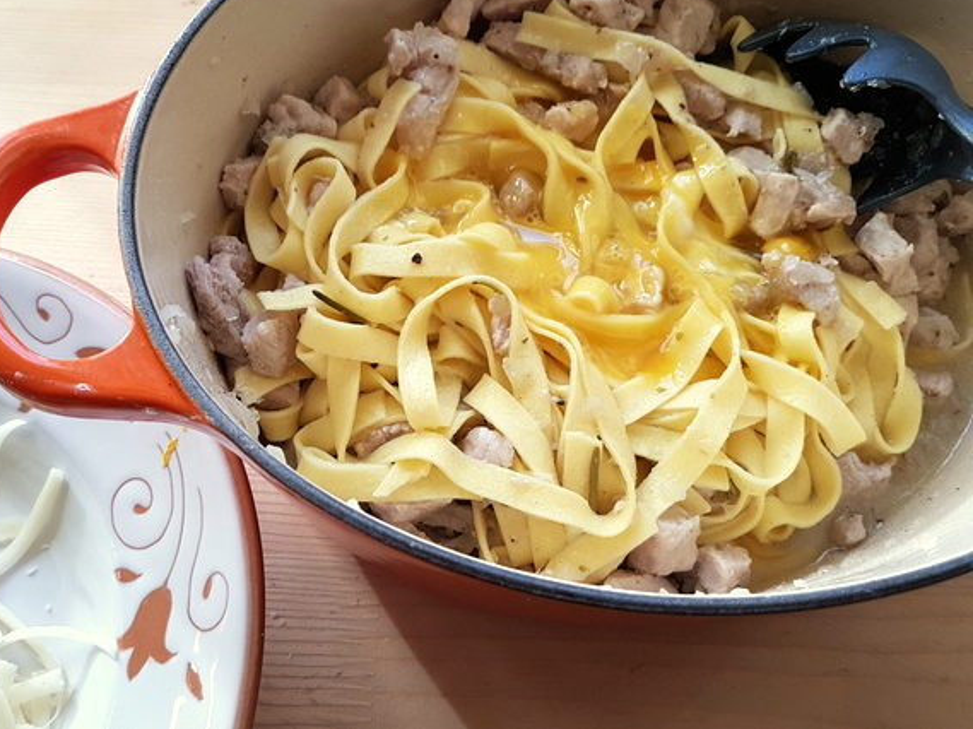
<question>Checking: how far is the tagliatelle pasta from my camera right now? Answer in mm. Answer in JSON.</question>
<answer>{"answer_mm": 535}</answer>
<question>depth of the cooked meat piece @ 433,82
Answer in mm. Answer in JSON.</question>
<answer>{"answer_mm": 552}</answer>
<question>What's the camera's distance to the point at 883,146? Answer in mm. Answer in JSON.</question>
<answer>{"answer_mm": 566}</answer>
<question>camera to the point at 0,574 distance pls
Answer in mm. Answer in JSON.</question>
<answer>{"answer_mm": 522}</answer>
<question>Less than 300 mm from the camera: is that where the point at 330,35 is? Answer in JSON.</question>
<answer>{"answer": false}</answer>
<question>the depth at the point at 527,327? Answer in mm. Answer in JSON.</question>
<answer>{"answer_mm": 526}</answer>
